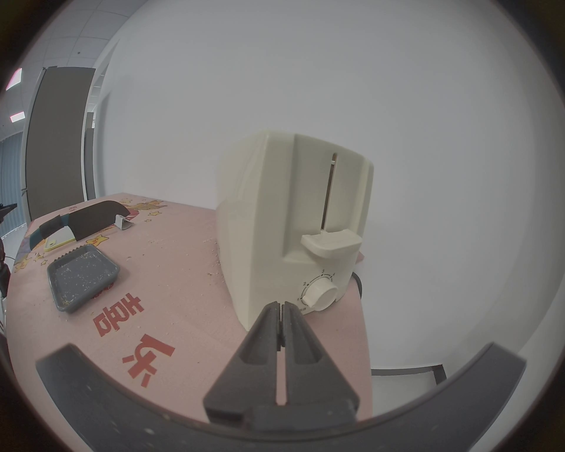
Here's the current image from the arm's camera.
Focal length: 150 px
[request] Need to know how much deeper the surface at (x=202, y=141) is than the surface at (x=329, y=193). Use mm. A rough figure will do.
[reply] about 299 mm
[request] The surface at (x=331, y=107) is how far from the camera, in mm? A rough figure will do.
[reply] about 299 mm
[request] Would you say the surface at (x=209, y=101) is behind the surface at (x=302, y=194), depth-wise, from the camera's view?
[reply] yep
